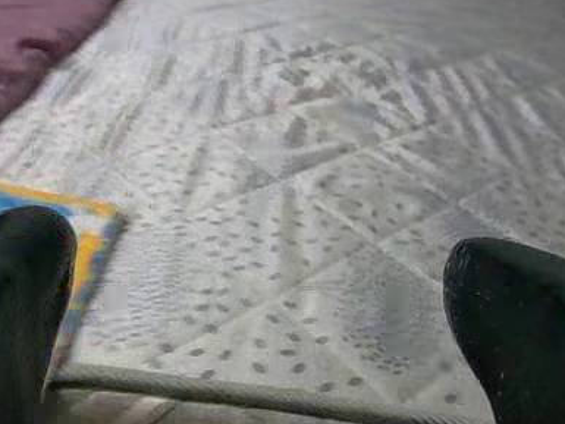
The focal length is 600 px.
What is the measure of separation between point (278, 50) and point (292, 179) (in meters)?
0.282

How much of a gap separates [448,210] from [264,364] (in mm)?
221

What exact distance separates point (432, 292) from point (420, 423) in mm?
101

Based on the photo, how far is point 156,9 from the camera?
30.88 inches

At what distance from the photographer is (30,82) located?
0.544 meters

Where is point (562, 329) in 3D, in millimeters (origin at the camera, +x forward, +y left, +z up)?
(73, -33, -14)

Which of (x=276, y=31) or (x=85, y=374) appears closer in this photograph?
(x=85, y=374)

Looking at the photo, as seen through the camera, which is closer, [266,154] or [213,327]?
[213,327]

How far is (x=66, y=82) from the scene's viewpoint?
22.64 inches

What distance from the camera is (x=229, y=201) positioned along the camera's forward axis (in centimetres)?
44.7

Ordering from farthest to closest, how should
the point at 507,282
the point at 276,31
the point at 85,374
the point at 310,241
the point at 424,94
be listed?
the point at 276,31 > the point at 424,94 > the point at 310,241 > the point at 85,374 > the point at 507,282

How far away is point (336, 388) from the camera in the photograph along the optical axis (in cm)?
32.2

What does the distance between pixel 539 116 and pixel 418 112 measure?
13.6 cm

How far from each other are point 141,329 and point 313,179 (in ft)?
0.682

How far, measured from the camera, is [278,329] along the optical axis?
1.148ft

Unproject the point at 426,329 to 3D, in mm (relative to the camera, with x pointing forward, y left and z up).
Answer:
(367, -85, -71)

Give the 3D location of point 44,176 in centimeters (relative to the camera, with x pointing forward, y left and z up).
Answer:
(44.4, 18.4, 2.7)

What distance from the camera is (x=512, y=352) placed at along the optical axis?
0.084m

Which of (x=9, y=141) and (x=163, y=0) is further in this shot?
(x=163, y=0)

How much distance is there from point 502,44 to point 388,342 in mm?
618

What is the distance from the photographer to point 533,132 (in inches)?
24.34

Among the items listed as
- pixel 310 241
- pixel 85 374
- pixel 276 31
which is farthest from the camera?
pixel 276 31

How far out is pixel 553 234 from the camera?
47.1cm
